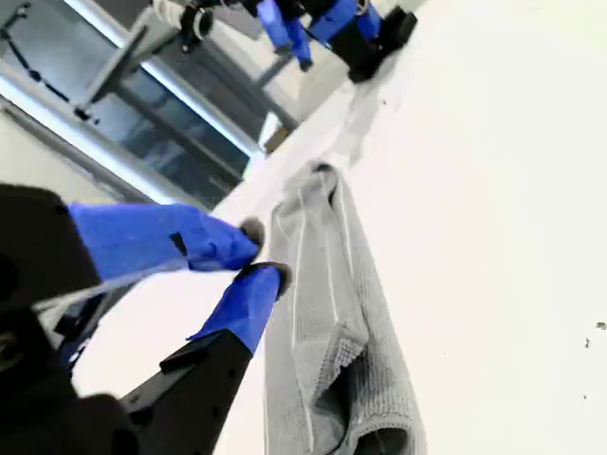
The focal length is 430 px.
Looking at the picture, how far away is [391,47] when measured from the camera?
1.786 ft

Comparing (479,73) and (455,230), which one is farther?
(479,73)

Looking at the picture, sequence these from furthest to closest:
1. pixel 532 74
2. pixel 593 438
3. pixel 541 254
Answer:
pixel 532 74
pixel 541 254
pixel 593 438

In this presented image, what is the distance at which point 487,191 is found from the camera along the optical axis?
0.258m

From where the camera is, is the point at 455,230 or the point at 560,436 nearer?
the point at 560,436

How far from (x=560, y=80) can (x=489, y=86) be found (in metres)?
0.065

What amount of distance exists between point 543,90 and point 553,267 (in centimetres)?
13.9

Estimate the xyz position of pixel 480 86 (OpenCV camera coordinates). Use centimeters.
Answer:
(13.6, -11.0, 33.9)

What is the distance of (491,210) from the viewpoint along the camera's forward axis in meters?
0.245

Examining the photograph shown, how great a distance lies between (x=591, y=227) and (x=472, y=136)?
130 millimetres

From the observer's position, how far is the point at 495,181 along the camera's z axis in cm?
25.8

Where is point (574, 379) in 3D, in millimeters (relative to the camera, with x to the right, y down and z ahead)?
(99, 57, 159)

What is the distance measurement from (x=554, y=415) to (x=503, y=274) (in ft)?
0.237

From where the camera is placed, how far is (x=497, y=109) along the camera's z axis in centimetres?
30.2

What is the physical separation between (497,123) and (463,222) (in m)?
0.083

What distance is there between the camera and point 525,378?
0.566ft

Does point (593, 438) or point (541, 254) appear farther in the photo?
point (541, 254)

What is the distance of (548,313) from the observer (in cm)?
18.3

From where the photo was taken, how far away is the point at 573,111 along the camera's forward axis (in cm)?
24.4

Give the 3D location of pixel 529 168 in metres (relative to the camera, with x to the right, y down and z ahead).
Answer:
(0.126, -0.033, 0.243)

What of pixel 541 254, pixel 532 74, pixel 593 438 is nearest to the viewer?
pixel 593 438

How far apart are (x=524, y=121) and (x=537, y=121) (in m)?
0.011

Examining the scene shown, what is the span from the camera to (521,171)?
246mm
